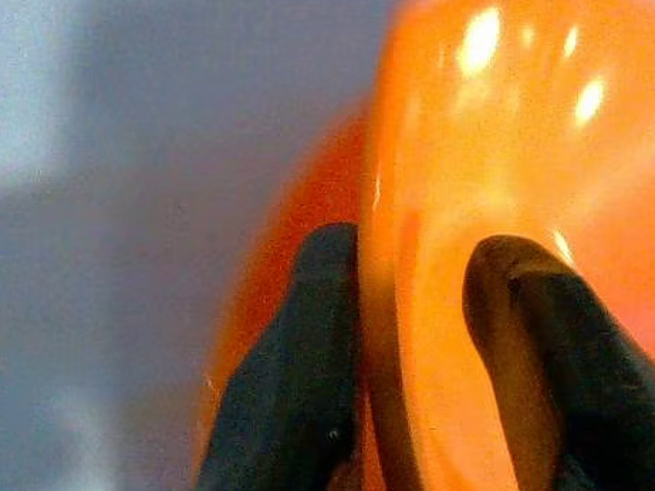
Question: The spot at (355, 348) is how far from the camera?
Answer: roughly 6.7 centimetres

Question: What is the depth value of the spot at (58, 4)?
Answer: roughly 12.3 centimetres

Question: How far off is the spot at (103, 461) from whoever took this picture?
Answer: roughly 11.0 centimetres

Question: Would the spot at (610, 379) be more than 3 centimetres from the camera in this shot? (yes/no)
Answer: yes

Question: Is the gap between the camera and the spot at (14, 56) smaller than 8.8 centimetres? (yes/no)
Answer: no

